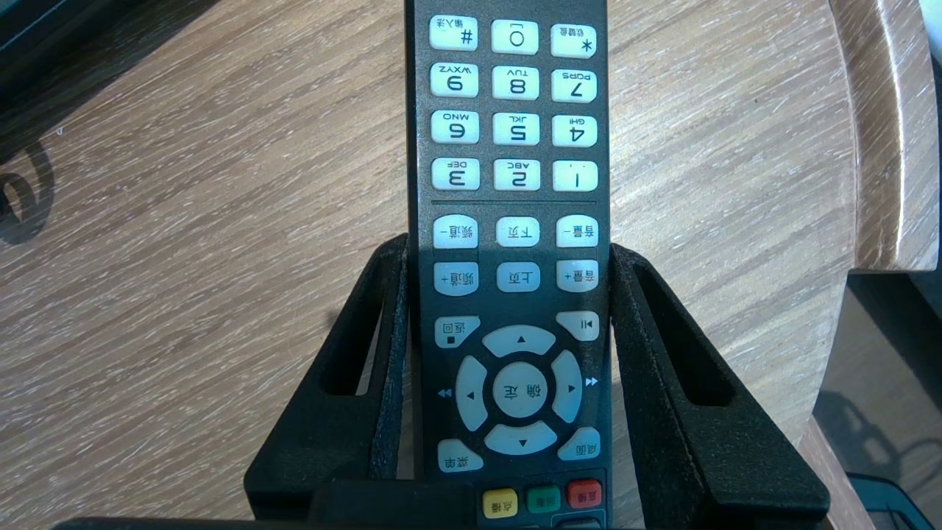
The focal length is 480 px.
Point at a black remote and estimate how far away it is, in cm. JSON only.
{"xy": [516, 132], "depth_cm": 12.6}
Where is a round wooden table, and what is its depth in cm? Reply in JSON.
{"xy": [890, 146], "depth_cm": 14.0}
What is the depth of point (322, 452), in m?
0.077
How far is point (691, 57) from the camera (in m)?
0.144
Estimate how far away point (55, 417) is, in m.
0.137
